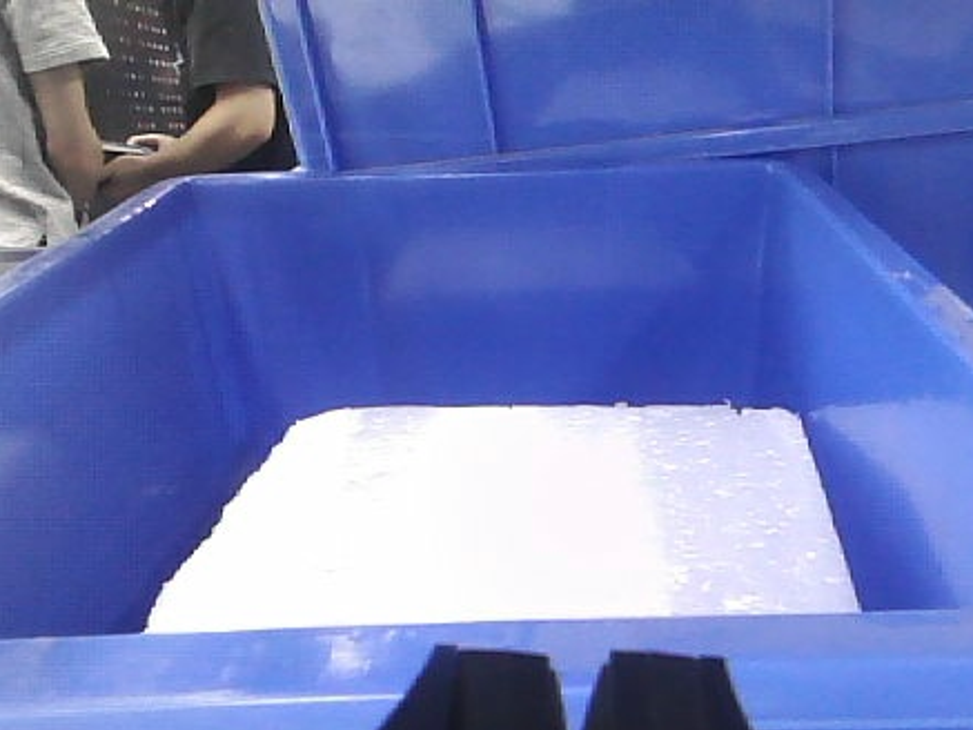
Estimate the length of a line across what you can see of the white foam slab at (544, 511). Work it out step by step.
True span ≈ 24.3 cm
Edges: (220, 521), (828, 503)
Span in the image = √((828 − 220)² + (521 − 503)²) = 608 px
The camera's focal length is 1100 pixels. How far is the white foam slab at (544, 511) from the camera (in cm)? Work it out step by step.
Depth = focal length × true span ÷ span in the image = 1100 × 24.3 ÷ 608 = 44.0 cm
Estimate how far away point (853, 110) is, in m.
0.614
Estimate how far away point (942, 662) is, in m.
0.195
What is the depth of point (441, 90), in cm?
63.4
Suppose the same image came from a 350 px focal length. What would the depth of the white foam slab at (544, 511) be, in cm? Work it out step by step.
Depth = focal length × true span ÷ span in the image = 350 × 24.3 ÷ 608 = 14.0 cm
